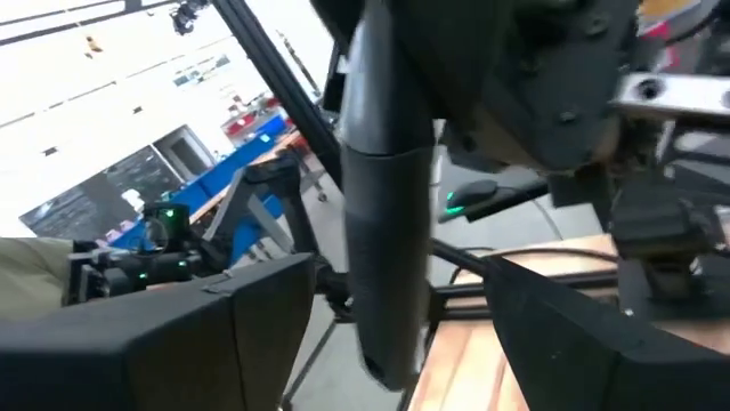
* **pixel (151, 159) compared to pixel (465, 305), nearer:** pixel (465, 305)
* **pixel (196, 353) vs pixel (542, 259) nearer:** pixel (196, 353)
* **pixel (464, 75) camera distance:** 98 mm
